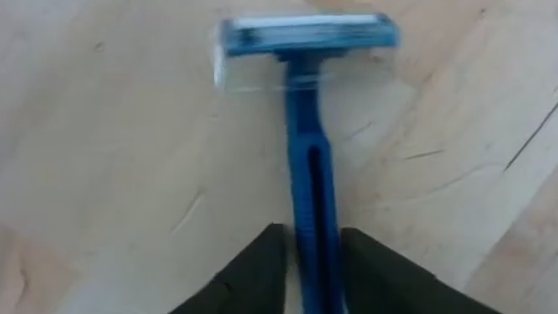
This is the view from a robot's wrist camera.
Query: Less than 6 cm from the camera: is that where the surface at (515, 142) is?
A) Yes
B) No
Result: B)
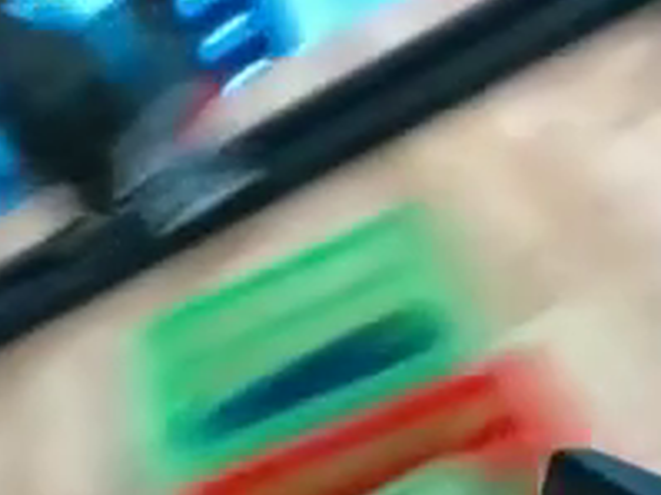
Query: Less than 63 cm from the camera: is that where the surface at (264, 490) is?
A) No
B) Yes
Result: B)
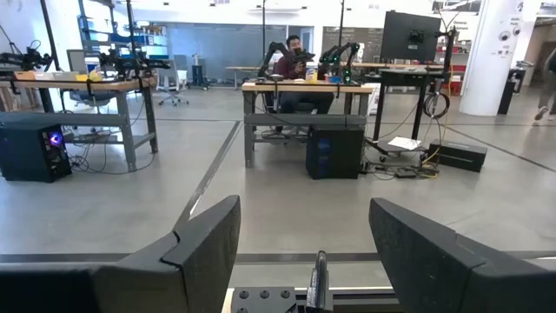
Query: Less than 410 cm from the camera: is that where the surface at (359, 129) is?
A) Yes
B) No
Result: A)
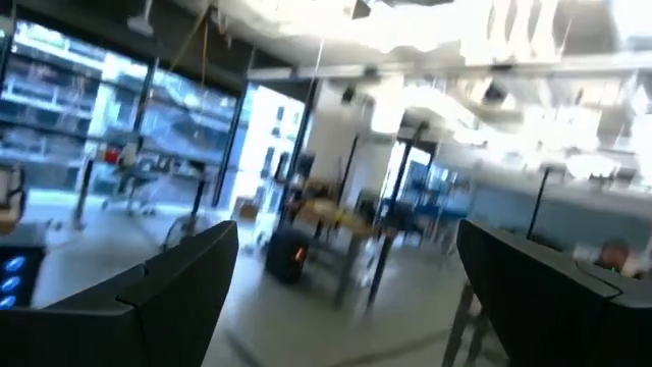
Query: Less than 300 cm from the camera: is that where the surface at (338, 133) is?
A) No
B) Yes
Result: A)
